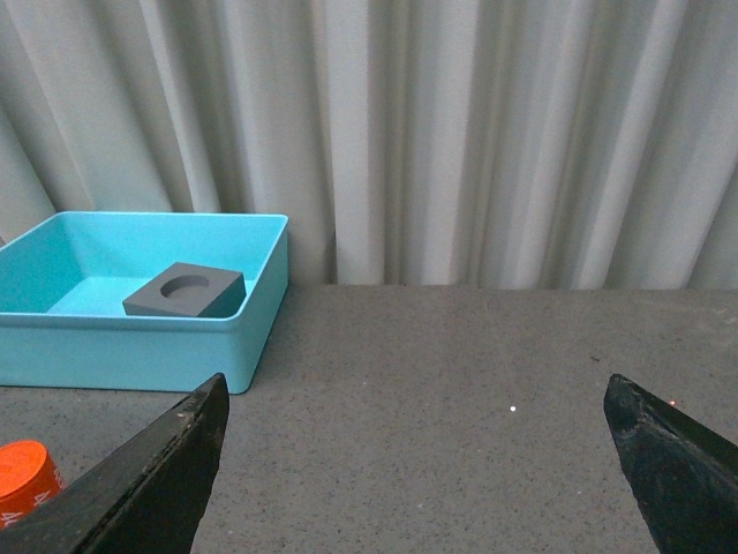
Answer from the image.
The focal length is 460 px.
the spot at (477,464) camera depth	0.393 m
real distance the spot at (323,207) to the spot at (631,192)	0.400 m
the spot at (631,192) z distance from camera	0.572 m
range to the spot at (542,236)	0.617 m
